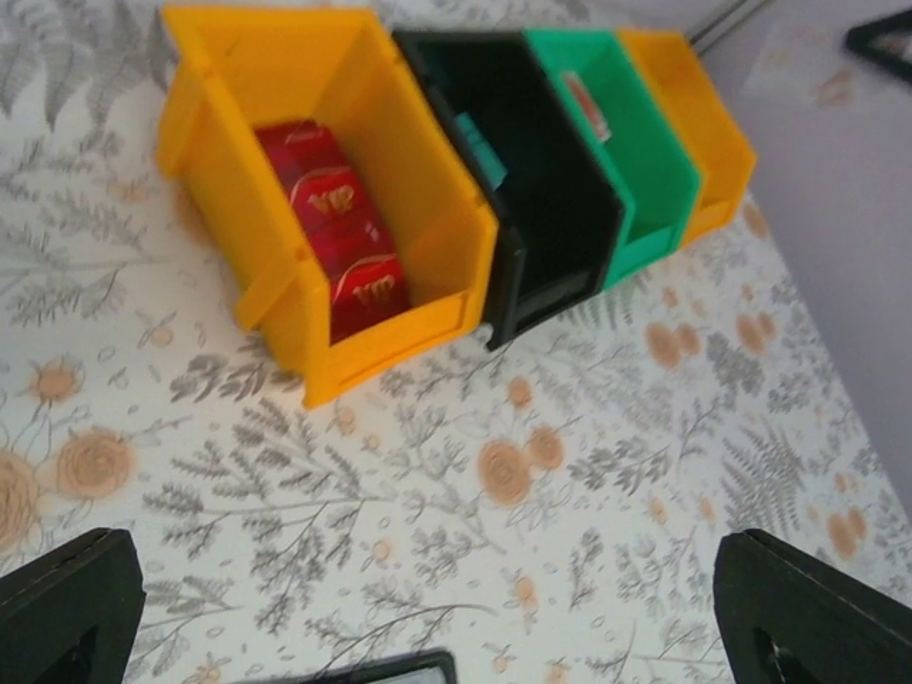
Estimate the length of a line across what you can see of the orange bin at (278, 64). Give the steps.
Real span ≈ 12.9 cm
Edge pixels: (207, 224), (430, 112)
Apparent span = √((430 − 207)² + (224 − 112)²) = 250 px
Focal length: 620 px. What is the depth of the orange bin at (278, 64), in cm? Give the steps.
Distance = focal length × real span / apparent span = 620 × 12.9 / 250 = 32.0 cm
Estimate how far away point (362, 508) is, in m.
0.311
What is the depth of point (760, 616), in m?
0.082
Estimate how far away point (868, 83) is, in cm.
41.3
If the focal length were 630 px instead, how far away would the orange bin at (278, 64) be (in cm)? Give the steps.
Distance = focal length × real span / apparent span = 630 × 12.9 / 250 = 32.5 cm
